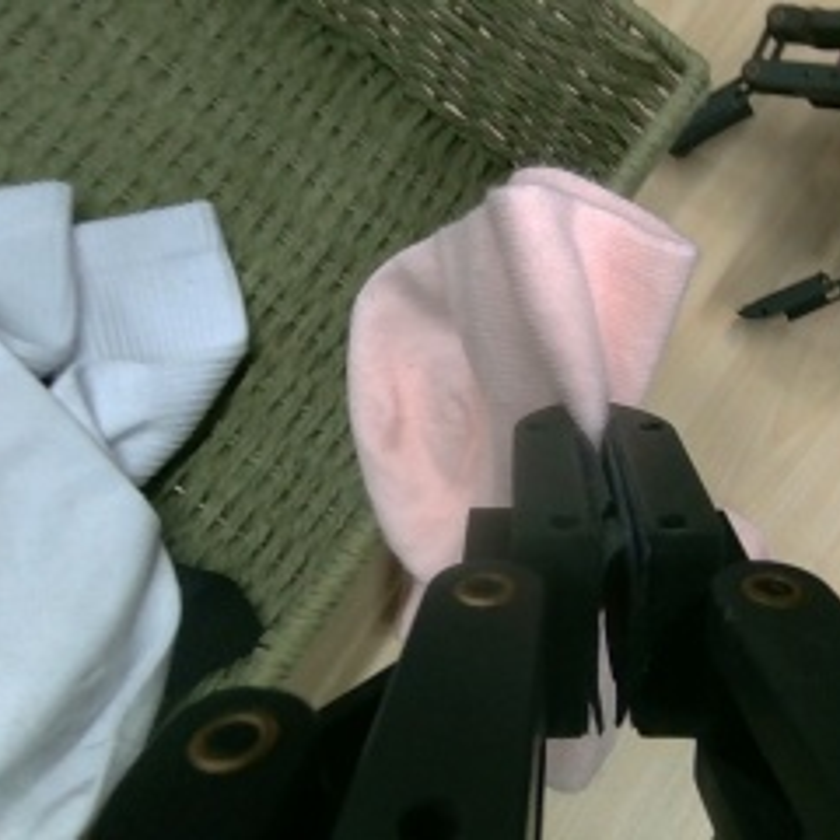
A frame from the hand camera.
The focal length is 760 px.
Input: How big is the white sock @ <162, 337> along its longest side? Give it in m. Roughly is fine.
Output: 0.10 m
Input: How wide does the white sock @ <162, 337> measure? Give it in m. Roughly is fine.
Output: 0.05 m
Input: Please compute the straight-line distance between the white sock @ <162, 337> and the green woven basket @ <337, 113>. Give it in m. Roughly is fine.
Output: 0.12 m
